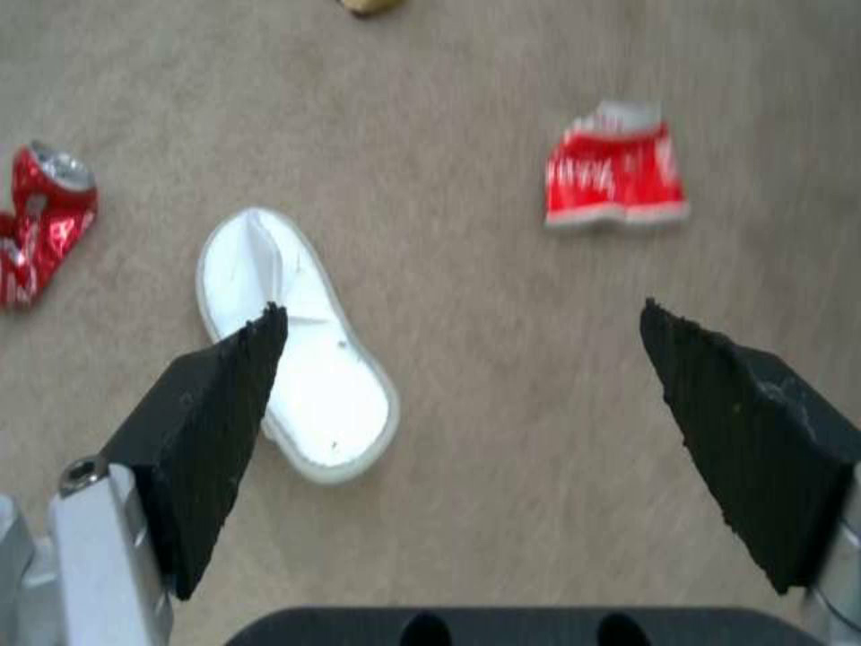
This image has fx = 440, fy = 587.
Question: Which one is closer to the lens, the red wrapper or the white slipper, in this image?
Answer: The white slipper

